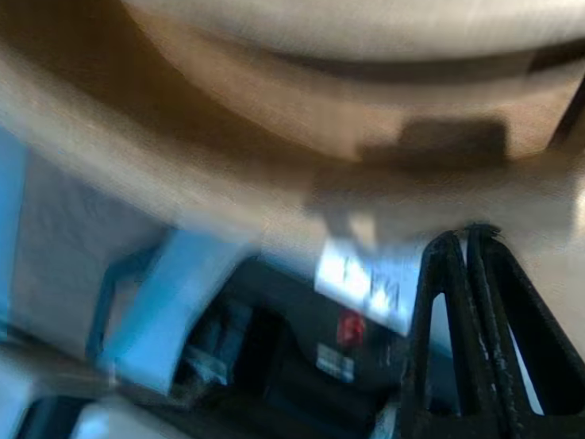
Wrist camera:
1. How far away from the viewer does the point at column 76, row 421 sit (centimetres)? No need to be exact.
Approx. 35 centimetres
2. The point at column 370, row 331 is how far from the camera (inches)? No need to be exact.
Approx. 20 inches
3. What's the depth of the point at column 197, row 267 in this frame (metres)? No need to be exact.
Approx. 0.57 metres
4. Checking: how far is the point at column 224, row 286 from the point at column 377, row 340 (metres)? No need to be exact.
Approx. 0.18 metres
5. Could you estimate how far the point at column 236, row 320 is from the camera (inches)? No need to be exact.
Approx. 22 inches
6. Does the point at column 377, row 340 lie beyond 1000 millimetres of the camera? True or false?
False
